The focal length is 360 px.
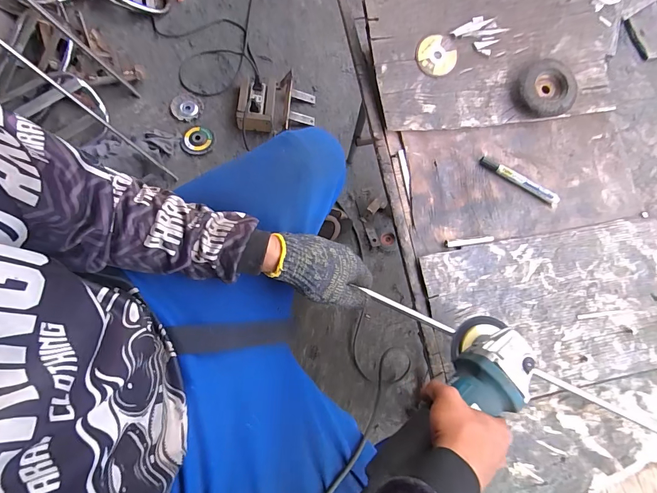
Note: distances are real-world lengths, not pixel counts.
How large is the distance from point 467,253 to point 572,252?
171 mm

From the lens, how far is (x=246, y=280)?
0.446 metres

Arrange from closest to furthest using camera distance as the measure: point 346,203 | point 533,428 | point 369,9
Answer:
point 533,428, point 369,9, point 346,203

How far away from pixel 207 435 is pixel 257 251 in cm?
20.7

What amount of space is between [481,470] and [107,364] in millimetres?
324

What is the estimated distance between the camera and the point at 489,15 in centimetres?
59.3

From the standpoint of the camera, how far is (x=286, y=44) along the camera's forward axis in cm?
105.0

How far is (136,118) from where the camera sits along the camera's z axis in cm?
97.1

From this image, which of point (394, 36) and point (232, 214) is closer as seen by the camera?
point (232, 214)

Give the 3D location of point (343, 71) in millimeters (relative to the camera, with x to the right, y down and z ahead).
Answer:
(44, -504, 1026)

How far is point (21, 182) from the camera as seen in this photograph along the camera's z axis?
0.828ft

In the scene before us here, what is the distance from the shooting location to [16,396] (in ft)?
0.643

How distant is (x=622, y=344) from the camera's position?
0.539 meters

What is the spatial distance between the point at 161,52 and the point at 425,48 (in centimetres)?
79.1

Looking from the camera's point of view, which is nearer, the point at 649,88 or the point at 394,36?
the point at 394,36

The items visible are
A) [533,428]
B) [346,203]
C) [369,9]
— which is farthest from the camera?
[346,203]

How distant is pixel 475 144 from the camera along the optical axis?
59.3 cm

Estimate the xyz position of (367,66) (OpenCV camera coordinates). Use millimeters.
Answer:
(65, -306, 605)

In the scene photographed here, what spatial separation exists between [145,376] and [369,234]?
70.6 centimetres

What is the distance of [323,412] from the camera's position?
1.561 feet

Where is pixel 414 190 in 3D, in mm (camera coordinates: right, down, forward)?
(139, -90, 574)

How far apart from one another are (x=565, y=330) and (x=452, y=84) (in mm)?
429

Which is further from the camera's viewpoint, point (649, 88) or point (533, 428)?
point (649, 88)
